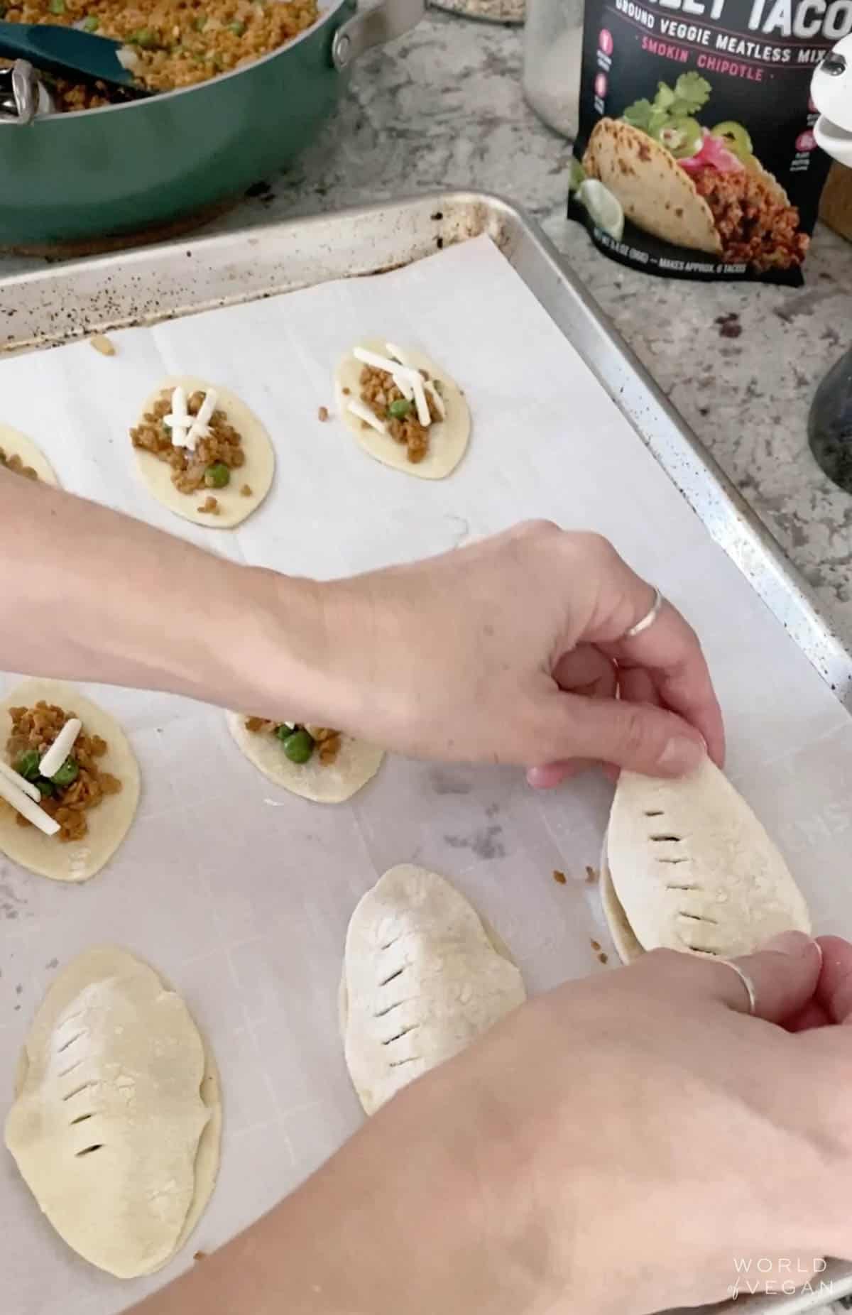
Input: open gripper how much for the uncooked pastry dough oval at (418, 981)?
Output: 61 millimeters
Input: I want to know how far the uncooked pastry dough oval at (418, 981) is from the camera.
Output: 585 millimeters
